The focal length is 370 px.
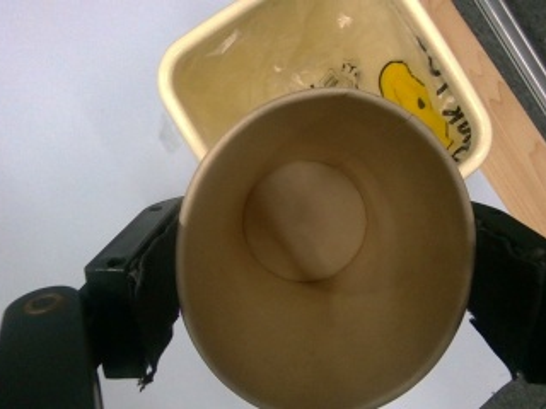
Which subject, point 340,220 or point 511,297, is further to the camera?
point 340,220

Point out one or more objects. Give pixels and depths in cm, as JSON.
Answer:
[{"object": "tub", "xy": [183, 65], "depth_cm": 21.0}, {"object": "open paper cup", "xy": [321, 256], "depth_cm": 16.2}]

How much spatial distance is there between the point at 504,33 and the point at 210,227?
4.316ft

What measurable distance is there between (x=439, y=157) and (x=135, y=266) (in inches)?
2.60

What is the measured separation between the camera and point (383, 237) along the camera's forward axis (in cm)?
13.7

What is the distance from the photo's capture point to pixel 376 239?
0.144 meters

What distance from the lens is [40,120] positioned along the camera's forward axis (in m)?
0.332

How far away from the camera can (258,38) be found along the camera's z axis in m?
0.241

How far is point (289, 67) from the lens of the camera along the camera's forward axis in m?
0.315

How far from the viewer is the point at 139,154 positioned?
1.116ft

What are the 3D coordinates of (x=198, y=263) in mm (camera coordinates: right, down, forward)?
(-17, 14, 88)

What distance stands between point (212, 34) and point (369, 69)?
0.135 metres

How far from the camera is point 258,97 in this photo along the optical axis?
329 mm

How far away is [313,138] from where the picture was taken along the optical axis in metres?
0.112

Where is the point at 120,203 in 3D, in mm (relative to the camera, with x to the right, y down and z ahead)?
(-137, -1, 337)

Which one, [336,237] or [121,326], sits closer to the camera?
[121,326]

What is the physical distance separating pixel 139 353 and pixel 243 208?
0.306ft

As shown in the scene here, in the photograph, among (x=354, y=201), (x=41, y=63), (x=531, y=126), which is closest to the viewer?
(x=354, y=201)
